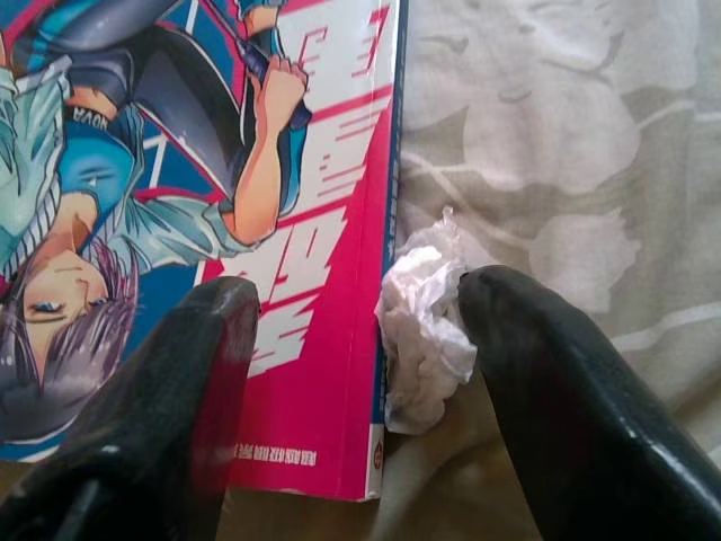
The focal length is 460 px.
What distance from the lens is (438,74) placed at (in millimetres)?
128

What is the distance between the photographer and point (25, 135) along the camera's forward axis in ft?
0.46

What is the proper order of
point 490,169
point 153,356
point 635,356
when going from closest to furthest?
point 153,356, point 635,356, point 490,169

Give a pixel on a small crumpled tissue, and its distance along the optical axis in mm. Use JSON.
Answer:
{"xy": [427, 321], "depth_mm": 100}

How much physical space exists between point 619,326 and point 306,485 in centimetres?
7.5

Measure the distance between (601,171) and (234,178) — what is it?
0.10 metres

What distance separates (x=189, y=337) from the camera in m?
0.07

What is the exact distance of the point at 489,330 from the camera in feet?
0.31

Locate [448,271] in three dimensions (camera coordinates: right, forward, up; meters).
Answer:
(0.021, 0.107, -0.001)

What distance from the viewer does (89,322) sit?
0.12 metres

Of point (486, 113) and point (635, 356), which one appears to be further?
point (486, 113)

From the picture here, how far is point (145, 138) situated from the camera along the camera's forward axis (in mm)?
133

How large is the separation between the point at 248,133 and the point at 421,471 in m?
0.10

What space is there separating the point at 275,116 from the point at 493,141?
0.06 m

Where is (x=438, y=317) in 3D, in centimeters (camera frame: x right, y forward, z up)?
(1.8, 10.2, -1.2)

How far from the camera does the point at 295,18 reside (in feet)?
0.44

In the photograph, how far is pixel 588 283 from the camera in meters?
0.10

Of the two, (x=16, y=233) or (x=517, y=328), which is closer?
(x=517, y=328)
